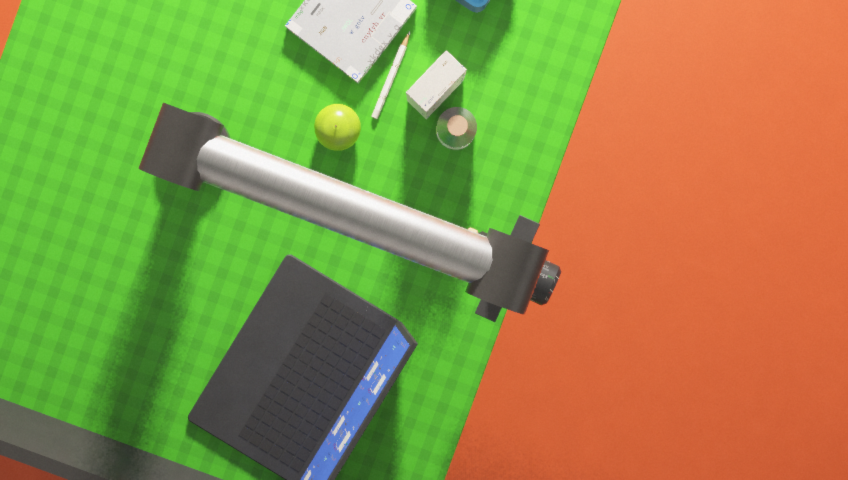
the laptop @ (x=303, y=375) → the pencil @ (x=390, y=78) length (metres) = 0.5
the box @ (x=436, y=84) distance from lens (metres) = 2.1
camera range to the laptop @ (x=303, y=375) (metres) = 2.2
